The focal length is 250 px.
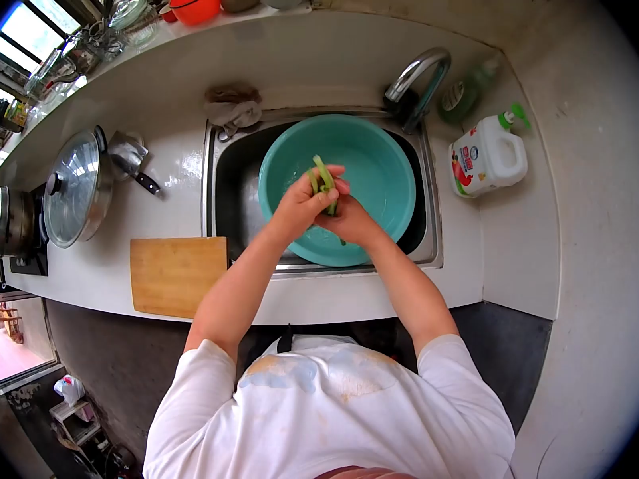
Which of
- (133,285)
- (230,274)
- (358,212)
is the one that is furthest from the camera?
(133,285)

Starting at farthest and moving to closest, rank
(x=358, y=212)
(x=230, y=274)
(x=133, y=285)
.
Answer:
1. (x=133, y=285)
2. (x=358, y=212)
3. (x=230, y=274)

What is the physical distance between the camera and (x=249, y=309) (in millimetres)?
353

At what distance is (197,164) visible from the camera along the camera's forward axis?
54.6 centimetres

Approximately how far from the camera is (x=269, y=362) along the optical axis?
0.296 metres

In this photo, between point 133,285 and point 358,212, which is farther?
point 133,285

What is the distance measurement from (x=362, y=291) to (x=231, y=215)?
18.16 inches

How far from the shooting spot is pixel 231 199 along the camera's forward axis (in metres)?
0.724

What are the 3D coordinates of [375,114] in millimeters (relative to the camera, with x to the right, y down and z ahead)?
(150, -326, 569)

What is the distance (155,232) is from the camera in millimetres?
533

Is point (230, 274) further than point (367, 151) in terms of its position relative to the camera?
No

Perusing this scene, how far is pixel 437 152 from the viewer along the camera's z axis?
571 mm

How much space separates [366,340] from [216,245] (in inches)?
43.71

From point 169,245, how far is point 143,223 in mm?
117

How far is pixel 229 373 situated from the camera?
278 mm

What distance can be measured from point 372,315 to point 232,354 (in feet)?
1.112

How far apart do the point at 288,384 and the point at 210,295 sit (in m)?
0.170

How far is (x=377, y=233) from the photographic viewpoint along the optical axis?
394 millimetres

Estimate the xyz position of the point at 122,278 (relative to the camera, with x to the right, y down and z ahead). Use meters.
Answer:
(-0.549, 0.109, 0.512)

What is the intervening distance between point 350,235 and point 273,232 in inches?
5.09

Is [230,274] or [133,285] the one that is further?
[133,285]

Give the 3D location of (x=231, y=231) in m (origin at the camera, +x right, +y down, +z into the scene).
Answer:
(-0.279, -0.024, 0.743)

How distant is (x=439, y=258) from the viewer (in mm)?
559
